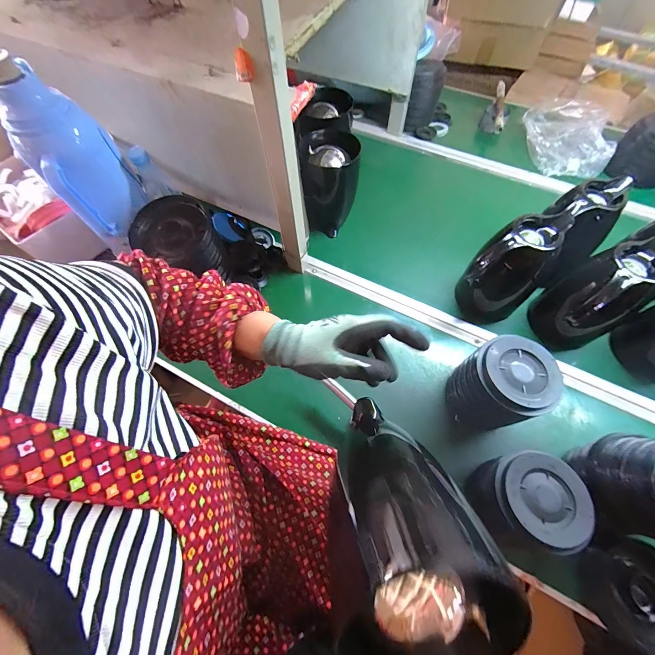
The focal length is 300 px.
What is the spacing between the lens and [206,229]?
53.0cm

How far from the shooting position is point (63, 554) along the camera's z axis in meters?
0.177

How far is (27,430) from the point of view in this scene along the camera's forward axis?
167 mm

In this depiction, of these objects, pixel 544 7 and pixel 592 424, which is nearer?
pixel 592 424

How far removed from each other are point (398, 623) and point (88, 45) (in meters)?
0.906

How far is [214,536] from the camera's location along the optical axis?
0.864 feet

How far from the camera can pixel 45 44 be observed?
1.814ft

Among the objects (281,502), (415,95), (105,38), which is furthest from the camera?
(415,95)

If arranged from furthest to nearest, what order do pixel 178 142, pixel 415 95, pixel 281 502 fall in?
pixel 415 95, pixel 178 142, pixel 281 502

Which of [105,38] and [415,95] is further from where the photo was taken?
[415,95]

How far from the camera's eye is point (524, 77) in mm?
1318

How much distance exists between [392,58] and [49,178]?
2.625 ft

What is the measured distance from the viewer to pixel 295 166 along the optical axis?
0.493 meters

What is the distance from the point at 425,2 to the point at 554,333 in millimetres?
773

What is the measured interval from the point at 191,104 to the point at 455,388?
0.683 metres

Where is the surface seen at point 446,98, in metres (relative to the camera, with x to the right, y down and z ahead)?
(0.390, -0.747, 0.990)

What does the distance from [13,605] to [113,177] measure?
2.061 ft

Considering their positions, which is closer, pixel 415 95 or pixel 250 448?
pixel 250 448

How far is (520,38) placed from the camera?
1229 millimetres

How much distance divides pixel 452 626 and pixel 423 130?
1.106m

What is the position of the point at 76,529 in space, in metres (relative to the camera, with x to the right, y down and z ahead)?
(-0.152, 0.122, 0.183)

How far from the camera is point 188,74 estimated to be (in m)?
0.495

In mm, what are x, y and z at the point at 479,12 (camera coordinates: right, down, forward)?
(658, -1365, 1314)
